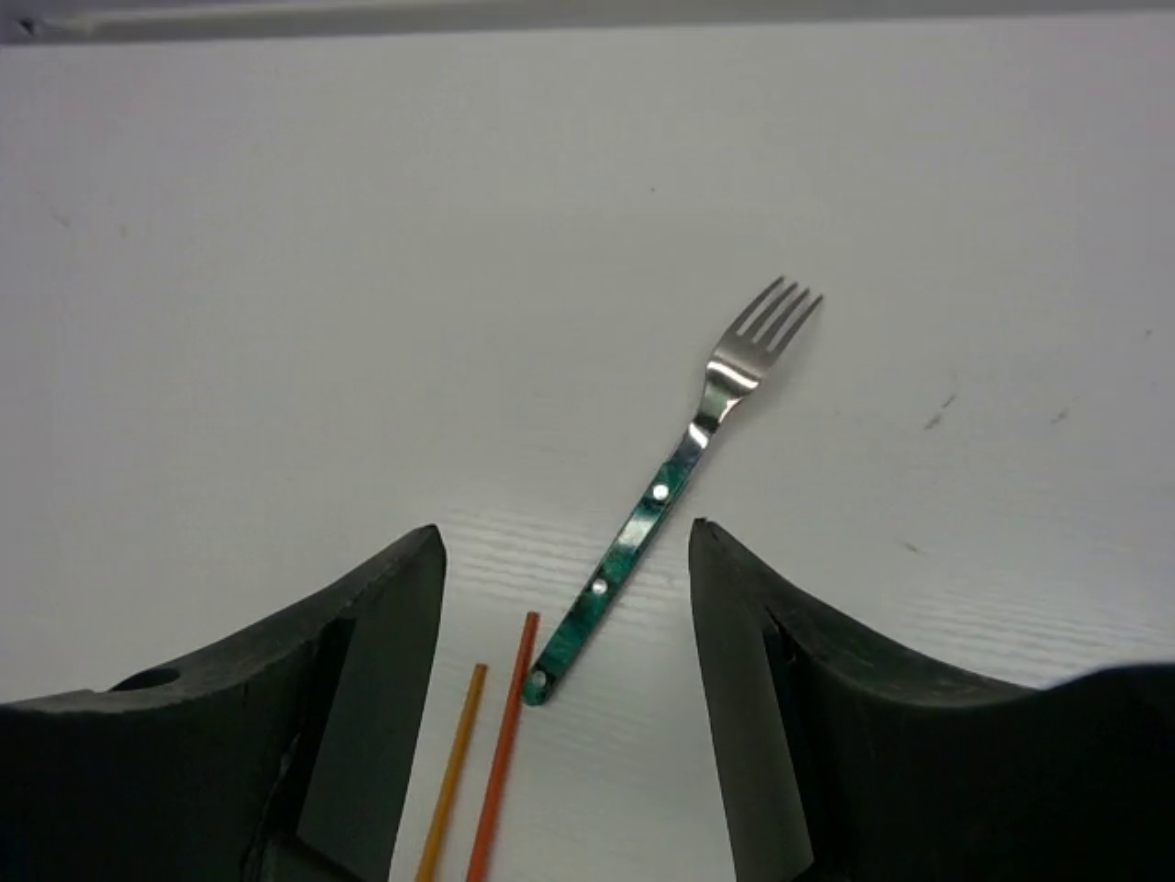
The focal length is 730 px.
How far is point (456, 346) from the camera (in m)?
0.38
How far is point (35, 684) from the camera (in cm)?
38.6
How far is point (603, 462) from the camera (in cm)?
33.5
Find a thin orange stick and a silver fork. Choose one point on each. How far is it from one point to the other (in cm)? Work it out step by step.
Thin orange stick: at (483, 844), depth: about 29.8 cm
Silver fork: at (768, 322), depth: about 33.1 cm
Difference across the image: about 25.4 cm
Depth difference = 33.1 - 29.8 = 3.3 cm
Total distance = sqrt(difference across the image^2 + depth difference^2) = sqrt(25.4^2 + 3.3^2) = 25.6 cm
